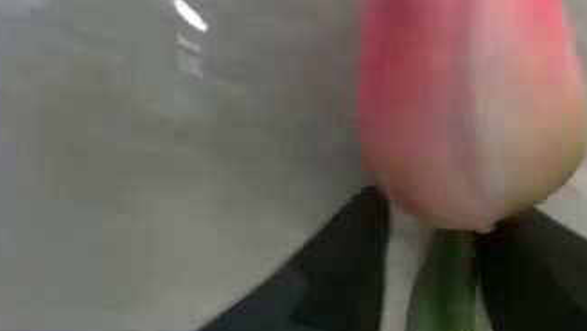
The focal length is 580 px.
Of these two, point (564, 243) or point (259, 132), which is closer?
point (564, 243)

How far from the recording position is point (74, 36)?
9.5 cm

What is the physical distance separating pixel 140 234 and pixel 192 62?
33 mm

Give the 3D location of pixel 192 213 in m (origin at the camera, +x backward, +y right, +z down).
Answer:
(-0.109, -0.017, 0.008)

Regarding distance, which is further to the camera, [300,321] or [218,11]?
[218,11]

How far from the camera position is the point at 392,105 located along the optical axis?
82 millimetres

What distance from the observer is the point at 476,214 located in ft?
0.276

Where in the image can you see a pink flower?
[471,67]

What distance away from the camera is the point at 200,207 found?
10.8 centimetres

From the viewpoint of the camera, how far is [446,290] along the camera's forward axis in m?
0.106

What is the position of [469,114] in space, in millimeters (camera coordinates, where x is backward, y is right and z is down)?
(-78, 24, -7)

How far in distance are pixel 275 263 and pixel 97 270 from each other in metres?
0.031

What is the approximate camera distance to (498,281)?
0.090 m

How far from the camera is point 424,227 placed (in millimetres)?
105

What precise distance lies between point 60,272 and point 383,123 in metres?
0.066

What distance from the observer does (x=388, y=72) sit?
82 mm

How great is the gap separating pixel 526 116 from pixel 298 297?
40 millimetres

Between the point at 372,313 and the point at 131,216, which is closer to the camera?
the point at 372,313
